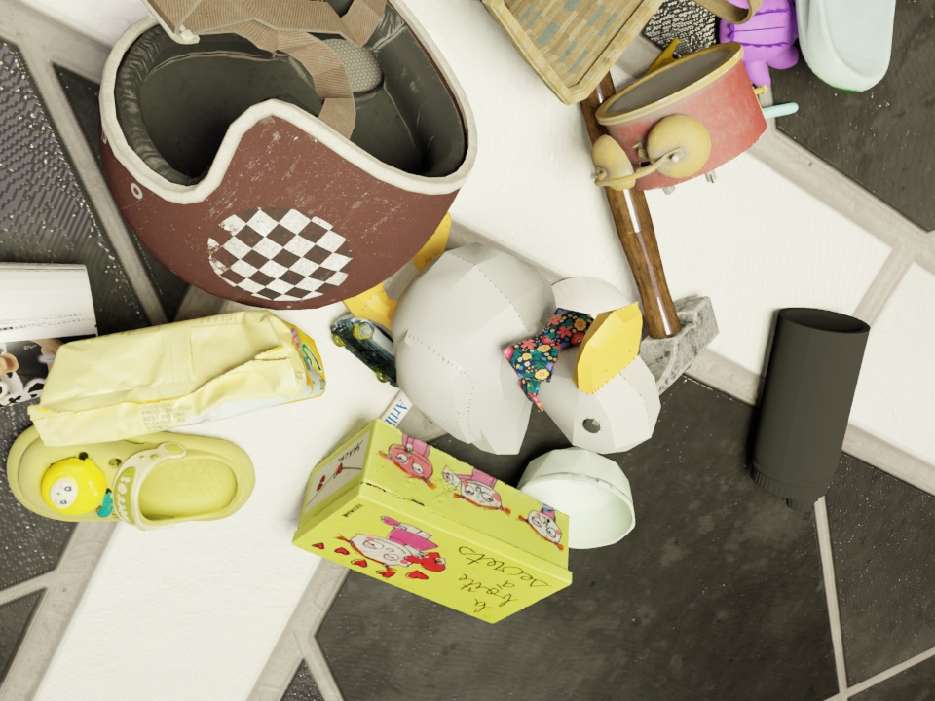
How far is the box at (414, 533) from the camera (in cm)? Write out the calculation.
Endpoints: (310, 473), (571, 583)
True size ≈ 25.1 cm
Apparent size = √((571 − 310)² + (583 − 473)²) = 283 px
Focal length ≈ 890 px
Depth = focal length × true size / apparent size = 890 × 25.1 / 283 = 78.9 cm
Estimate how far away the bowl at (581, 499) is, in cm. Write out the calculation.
Endpoints: (545, 452), (621, 540)
True size ≈ 11.0 cm
Apparent size = √((621 − 545)² + (540 − 452)²) = 116 px
Depth = focal length × true size / apparent size = 890 × 11.0 / 116 = 84.4 cm
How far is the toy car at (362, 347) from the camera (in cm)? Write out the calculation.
Endpoints: (330, 325), (397, 380)
True size ≈ 7.5 cm
Apparent size = √((397 − 330)² + (380 − 325)²) = 87 px
Depth = focal length × true size / apparent size = 890 × 7.5 / 87 = 76.7 cm
